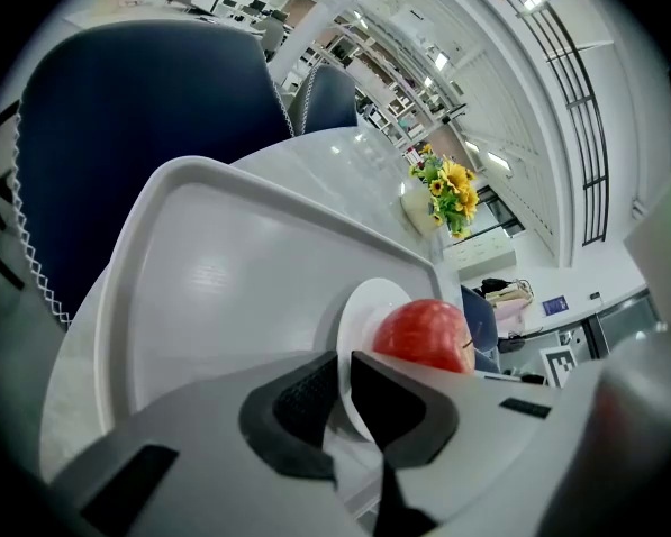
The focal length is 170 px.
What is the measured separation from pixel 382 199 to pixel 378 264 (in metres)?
0.19

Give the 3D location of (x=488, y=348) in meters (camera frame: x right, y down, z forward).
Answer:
(0.687, 0.362, 0.560)

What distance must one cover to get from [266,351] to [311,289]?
0.06 m

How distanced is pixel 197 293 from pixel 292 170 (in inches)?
6.66

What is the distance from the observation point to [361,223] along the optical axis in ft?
0.78

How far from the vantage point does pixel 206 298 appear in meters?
0.08

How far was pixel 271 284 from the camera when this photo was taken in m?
0.11

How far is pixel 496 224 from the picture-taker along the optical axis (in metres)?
3.26

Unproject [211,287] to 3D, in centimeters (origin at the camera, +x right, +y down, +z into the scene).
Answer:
(-7.2, 1.1, 8.7)

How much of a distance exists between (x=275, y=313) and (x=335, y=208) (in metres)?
0.15

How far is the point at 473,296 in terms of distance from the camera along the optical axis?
77.5 cm

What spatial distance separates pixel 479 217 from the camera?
3836 millimetres

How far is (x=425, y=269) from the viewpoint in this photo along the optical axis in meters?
0.29

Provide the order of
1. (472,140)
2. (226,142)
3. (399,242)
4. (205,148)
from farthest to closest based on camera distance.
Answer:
(472,140) > (399,242) > (226,142) > (205,148)

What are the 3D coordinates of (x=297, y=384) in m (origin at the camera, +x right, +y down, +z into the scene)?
(-0.017, 0.051, 0.065)

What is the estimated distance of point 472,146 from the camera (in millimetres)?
3755

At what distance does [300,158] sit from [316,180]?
0.04 metres

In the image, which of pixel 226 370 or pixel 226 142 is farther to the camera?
pixel 226 142

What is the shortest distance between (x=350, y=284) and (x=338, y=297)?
0.067ft

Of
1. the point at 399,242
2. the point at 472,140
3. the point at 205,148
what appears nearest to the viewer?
the point at 205,148

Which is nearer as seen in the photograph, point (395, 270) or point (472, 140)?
point (395, 270)

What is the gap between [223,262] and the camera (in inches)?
3.77
